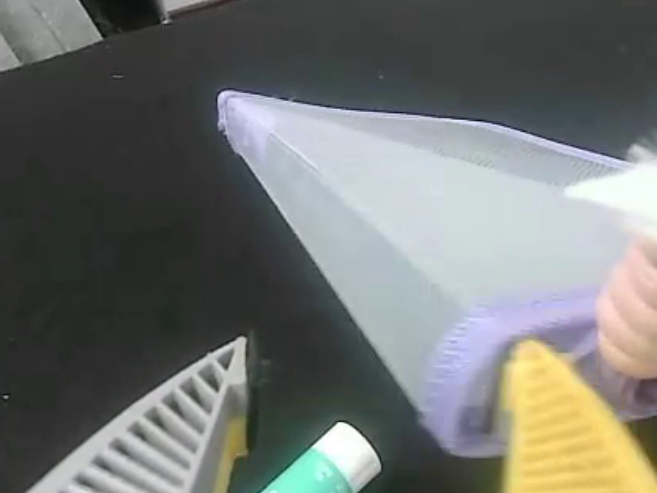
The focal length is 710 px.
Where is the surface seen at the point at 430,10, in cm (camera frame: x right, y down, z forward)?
(6.5, -14.9, 45.5)

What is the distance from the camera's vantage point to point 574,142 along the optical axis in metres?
0.351

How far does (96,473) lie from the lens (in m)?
0.094

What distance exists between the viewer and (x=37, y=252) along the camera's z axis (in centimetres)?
32.1

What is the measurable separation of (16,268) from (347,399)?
162mm

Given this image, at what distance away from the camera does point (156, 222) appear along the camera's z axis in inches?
12.97

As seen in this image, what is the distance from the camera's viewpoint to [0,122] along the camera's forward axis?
39.8 cm

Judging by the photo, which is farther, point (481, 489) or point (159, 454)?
point (481, 489)

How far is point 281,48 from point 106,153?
0.130 m

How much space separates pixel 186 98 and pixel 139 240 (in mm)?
114

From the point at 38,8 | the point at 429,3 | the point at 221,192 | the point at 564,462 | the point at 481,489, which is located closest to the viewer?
the point at 564,462

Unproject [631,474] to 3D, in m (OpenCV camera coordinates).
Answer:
(0.037, 0.028, 0.089)

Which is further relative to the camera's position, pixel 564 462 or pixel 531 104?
pixel 531 104

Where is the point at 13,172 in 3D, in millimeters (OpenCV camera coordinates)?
(-160, -38, 365)

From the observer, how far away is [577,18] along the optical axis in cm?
43.3

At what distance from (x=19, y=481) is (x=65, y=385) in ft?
0.126

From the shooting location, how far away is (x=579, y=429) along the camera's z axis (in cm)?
10.0

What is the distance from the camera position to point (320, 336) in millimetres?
276

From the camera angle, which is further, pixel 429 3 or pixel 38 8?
pixel 38 8

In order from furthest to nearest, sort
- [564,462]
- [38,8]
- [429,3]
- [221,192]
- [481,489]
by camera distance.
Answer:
[38,8] > [429,3] > [221,192] > [481,489] > [564,462]

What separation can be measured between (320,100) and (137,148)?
101 mm

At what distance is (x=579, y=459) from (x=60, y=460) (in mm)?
202

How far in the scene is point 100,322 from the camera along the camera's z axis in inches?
11.39
